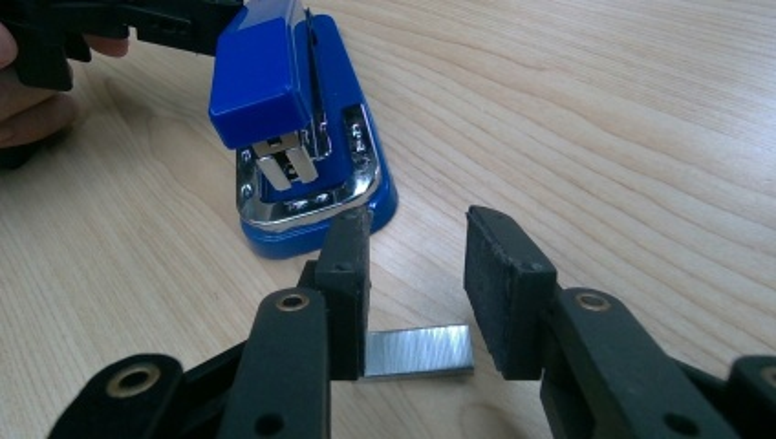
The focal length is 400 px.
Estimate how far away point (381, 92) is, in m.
0.18
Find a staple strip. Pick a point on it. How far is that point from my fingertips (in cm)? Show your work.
Where the fingertips would meet: at (418, 242), depth ≈ 11.2 cm
Staple strip: at (418, 353), depth ≈ 11.1 cm
Ahead = object depth - fingertip depth = 11.1 - 11.2 = -0.1 cm
Right of the fingertips ≈ 0.0 cm
Down from the fingertips ≈ 3.1 cm
Distance = √(ahead² + right² + down²) = √((-0.1)² + 0.0² + 3.1²) = 3.1 cm
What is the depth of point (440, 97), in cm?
17.5
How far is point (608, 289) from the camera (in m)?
0.12
